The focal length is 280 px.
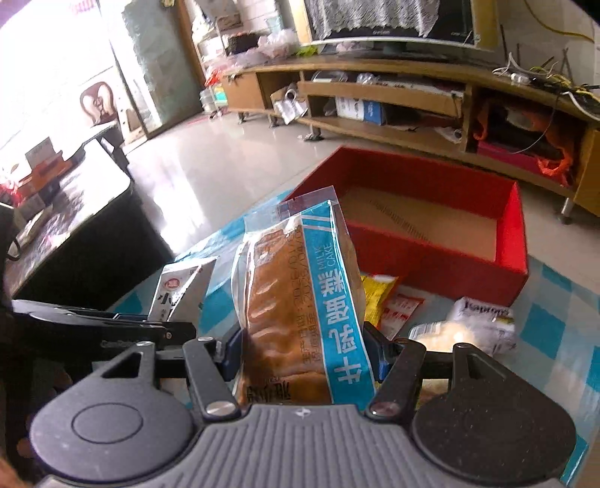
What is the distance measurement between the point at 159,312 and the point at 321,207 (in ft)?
0.544

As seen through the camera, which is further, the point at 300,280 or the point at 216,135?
the point at 216,135

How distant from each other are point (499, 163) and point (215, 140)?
152.0cm

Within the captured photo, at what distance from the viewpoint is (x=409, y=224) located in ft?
1.184

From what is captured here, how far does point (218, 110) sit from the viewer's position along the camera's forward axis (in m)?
2.035

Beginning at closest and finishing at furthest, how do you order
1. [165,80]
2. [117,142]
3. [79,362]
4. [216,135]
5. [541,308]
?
[79,362], [541,308], [117,142], [216,135], [165,80]

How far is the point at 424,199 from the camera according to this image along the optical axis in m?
0.390

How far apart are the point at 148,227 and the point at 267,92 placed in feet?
4.156

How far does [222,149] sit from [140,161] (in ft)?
2.859

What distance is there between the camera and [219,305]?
32.6cm

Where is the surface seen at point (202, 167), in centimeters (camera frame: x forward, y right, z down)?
(131.3, -51.2, -47.6)

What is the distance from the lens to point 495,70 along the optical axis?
23.29 inches

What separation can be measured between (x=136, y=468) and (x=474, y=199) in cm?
43.5

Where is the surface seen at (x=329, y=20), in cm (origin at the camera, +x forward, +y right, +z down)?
(85.3, 11.4, -101.4)

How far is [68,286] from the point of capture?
32.2 cm

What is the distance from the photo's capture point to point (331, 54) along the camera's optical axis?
1072 millimetres

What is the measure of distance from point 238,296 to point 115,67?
2.755 m

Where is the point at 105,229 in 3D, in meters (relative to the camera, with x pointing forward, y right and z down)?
(0.335, -0.290, -0.047)

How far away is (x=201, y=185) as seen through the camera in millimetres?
1169

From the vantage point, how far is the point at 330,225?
13.1cm

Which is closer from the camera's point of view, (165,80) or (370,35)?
(370,35)

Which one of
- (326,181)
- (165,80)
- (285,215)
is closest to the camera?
(285,215)

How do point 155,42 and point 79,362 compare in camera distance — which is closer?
point 79,362
